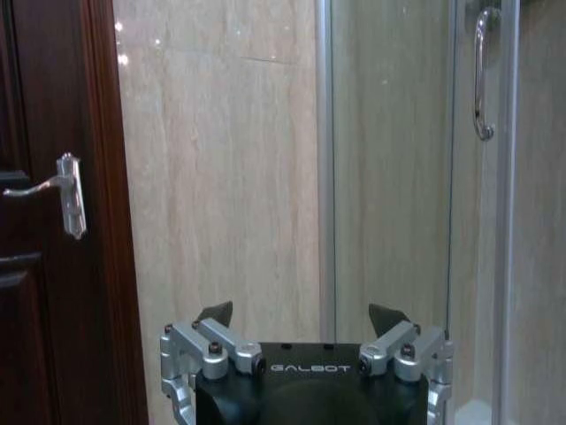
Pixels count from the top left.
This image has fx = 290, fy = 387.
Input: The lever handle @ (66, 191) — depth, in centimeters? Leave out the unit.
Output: 62.7
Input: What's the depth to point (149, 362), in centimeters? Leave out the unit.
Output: 65.7
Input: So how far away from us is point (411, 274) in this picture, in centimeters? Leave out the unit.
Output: 59.8
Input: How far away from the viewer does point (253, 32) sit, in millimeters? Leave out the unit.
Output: 716
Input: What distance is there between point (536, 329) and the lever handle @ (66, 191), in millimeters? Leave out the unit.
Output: 1517
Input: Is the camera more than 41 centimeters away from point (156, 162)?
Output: Yes
